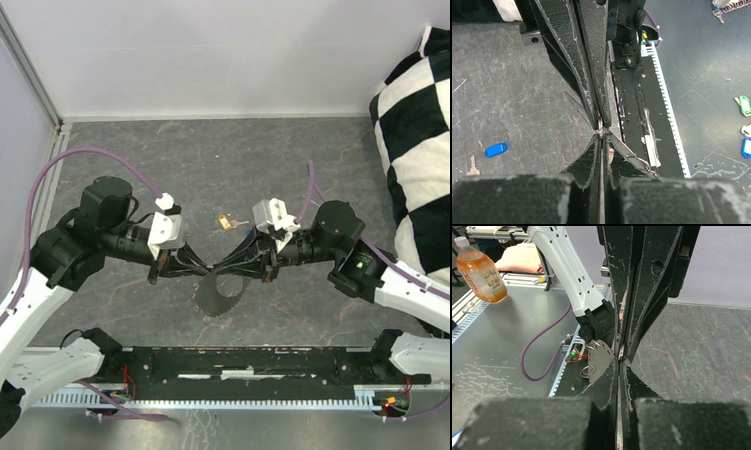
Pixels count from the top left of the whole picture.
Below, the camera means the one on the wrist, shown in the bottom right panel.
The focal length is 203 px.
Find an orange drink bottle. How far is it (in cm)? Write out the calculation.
Pixel: (478, 270)
Endpoints: (464, 278), (492, 260)
Span in pixels = √((492 − 464)² + (278 − 260)²) = 33 px
Real span ≈ 10.3 cm
Depth = focal length × real span / span in pixels = 203 × 10.3 / 33 = 63.4 cm
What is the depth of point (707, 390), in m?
0.47
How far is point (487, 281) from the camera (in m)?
0.62
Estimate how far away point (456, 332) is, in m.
0.60
